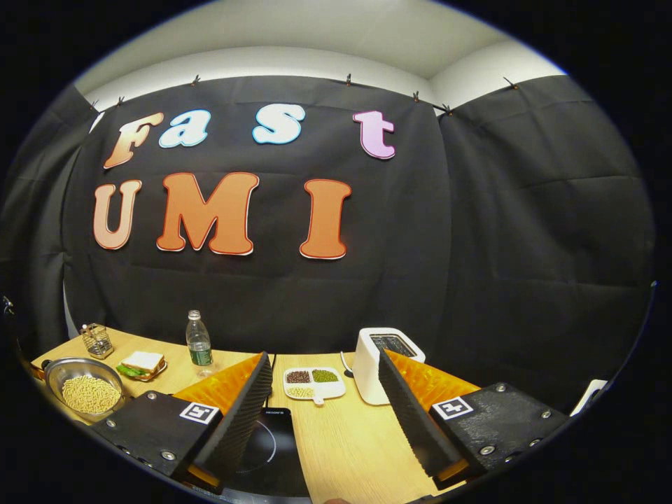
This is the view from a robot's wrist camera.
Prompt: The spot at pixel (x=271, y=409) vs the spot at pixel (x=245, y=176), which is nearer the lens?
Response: spot at pixel (x=271, y=409)

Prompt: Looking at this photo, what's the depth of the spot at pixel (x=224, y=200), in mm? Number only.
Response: 668

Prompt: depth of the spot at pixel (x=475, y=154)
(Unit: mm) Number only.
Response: 783

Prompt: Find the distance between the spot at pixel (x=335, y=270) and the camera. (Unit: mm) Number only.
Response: 749

